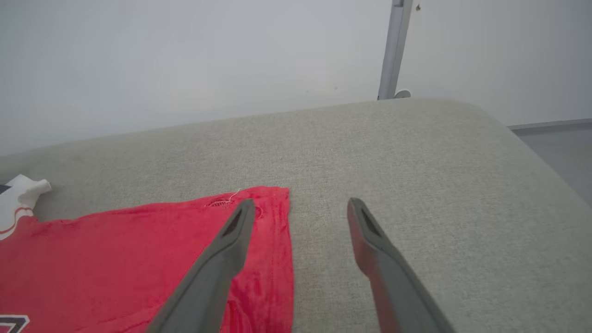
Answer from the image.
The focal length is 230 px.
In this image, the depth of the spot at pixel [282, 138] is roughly 31.1 cm.
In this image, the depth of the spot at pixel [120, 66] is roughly 44.8 cm.
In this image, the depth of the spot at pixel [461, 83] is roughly 61.1 cm.
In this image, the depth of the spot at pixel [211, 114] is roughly 54.4 cm.
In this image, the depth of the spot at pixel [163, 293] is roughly 17.7 cm.
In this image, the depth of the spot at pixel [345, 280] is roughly 17.8 cm.
